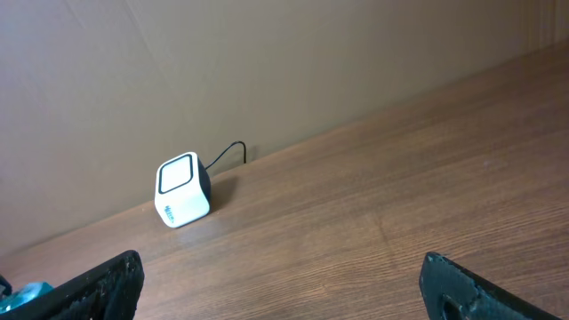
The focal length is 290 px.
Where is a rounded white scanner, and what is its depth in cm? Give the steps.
Position in the image: (182, 178)
Opposite edges: (155, 201), (209, 178)
Size in pixels = sqrt((209 - 155)^2 + (201 - 178)^2) = 59 px
Physical size: about 10.3 cm
Distance = focal length * physical size / size in pixels = 290 * 10.3 / 59 = 50.6 cm
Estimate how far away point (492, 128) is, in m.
0.408
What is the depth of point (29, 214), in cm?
71.7
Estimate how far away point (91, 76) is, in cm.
57.9
